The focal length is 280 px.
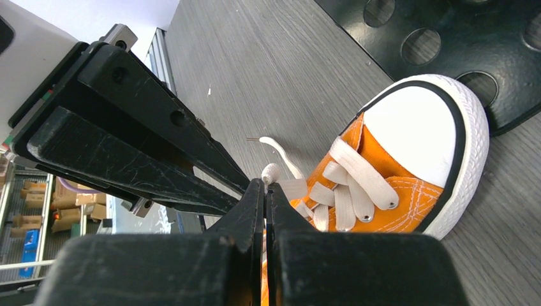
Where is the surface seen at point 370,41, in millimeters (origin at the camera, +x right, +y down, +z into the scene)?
(72, -81, 199)

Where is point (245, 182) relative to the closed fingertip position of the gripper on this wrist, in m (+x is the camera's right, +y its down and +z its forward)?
(-0.012, -0.001, 0.007)

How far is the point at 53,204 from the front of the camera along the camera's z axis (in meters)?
2.888

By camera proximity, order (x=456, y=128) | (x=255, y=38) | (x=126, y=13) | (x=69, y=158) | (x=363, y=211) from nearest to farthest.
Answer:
(x=69, y=158), (x=456, y=128), (x=363, y=211), (x=255, y=38), (x=126, y=13)

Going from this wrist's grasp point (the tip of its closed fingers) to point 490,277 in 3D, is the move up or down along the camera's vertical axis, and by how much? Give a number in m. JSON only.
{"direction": "down", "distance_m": 0.051}

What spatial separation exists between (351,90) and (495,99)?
0.340ft

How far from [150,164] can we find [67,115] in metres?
0.040

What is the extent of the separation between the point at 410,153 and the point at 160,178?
0.132 m

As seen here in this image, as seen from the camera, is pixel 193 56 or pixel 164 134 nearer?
pixel 164 134

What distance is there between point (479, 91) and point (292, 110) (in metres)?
0.163

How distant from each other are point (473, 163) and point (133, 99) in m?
0.168

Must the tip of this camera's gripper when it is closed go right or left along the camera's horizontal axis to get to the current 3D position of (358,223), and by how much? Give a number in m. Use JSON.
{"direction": "right", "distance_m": 0.056}

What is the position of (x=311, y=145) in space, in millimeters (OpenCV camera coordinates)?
(37, -8, 262)

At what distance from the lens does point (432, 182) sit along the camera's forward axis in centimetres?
14.3

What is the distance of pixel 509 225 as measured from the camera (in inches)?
5.75

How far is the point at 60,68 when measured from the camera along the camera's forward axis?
123 mm

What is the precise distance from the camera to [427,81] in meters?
0.148

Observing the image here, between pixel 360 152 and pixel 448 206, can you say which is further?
pixel 360 152

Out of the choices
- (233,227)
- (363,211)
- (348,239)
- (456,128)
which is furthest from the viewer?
(363,211)

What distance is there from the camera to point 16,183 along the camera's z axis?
9.951ft

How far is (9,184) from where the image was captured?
9.751 ft

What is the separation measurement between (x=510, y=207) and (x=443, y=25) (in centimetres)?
11.2

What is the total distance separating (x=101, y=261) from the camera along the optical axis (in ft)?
0.104

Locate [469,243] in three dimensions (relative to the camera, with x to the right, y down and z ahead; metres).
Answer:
(0.114, 0.052, 0.158)

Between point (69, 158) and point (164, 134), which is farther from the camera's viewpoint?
point (164, 134)

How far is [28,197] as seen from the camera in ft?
9.922

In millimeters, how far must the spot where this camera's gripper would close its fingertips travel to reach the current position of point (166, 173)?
52
